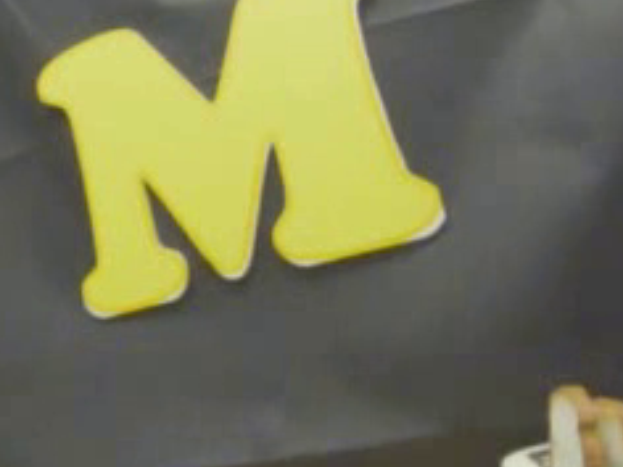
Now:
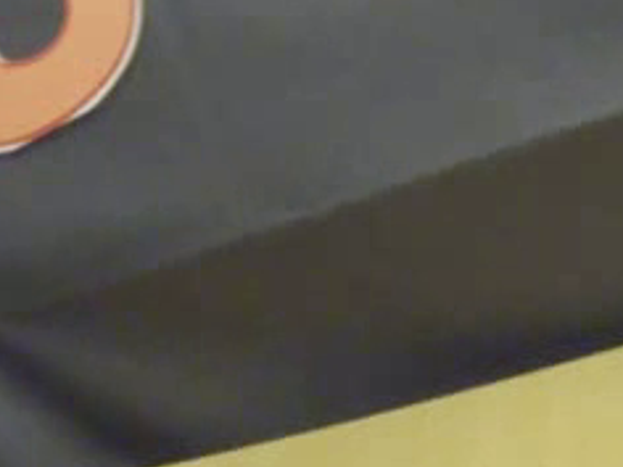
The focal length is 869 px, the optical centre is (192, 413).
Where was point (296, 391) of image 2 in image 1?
out of view
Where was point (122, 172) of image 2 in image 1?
out of view
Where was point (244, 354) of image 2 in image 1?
out of view
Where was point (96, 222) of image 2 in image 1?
out of view
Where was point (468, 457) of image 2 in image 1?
out of view
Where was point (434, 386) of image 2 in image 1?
out of view
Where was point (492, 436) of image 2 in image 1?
out of view
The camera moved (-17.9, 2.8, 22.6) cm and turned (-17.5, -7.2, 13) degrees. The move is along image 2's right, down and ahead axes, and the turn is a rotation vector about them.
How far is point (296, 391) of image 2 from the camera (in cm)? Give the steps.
In image 1: out of view, so can't triangulate
Depth by eye ~ 78.1 cm
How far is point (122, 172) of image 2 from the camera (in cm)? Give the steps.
In image 1: out of view, so can't triangulate
Depth by eye ~ 74.7 cm
